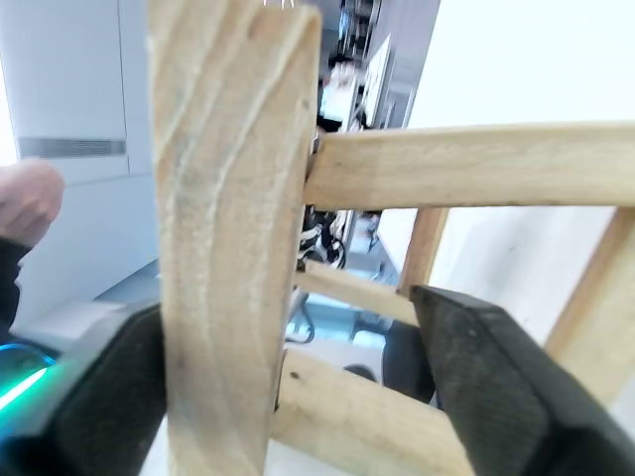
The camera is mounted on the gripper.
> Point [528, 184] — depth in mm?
The scene depth at point [528, 184] is 77 mm.
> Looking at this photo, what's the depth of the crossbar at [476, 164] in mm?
Along the camera's viewing axis, the crossbar at [476, 164] is 79 mm out.
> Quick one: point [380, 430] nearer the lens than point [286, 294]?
no
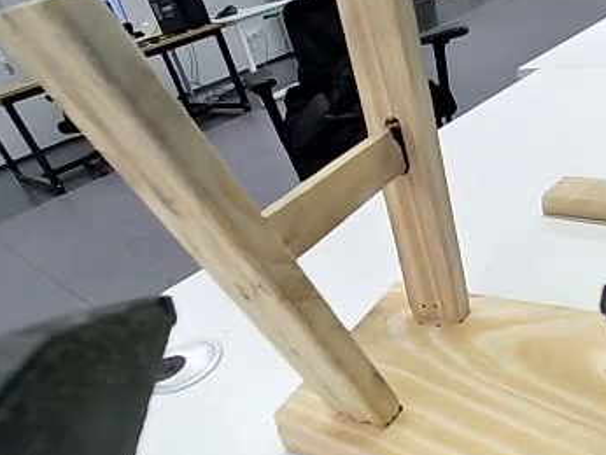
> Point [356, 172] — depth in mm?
The scene depth at point [356, 172] is 242 mm.
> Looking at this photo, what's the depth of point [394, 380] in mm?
Along the camera's viewing axis, point [394, 380] is 271 mm out.
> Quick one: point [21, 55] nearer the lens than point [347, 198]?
yes
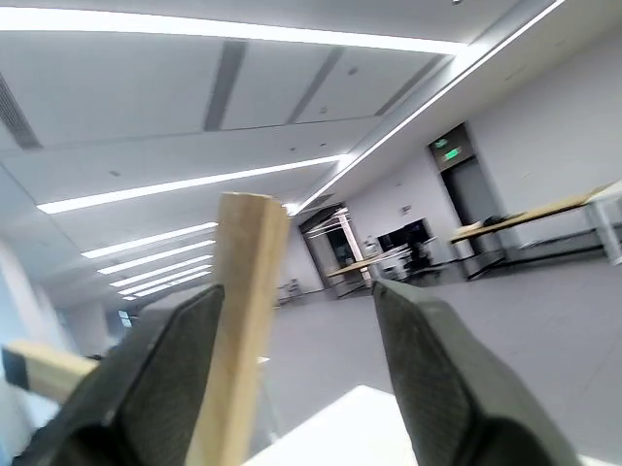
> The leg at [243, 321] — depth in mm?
The scene depth at the leg at [243, 321] is 123 mm.
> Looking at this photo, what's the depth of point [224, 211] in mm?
Along the camera's viewing axis, point [224, 211] is 128 mm out.
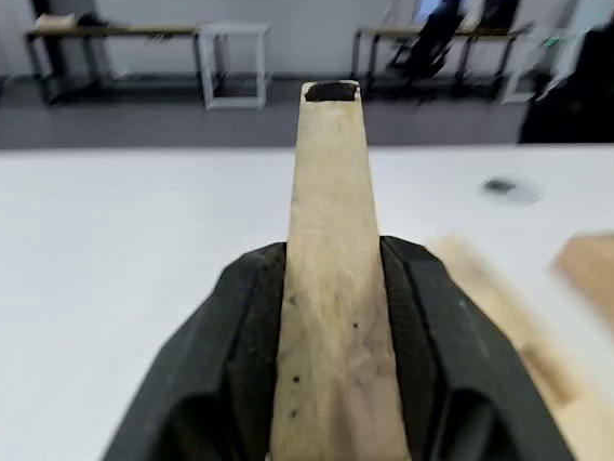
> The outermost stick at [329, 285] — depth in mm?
The scene depth at the outermost stick at [329, 285] is 90 mm.
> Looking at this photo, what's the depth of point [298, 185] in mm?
Along the camera's viewing axis, point [298, 185] is 117 mm out.
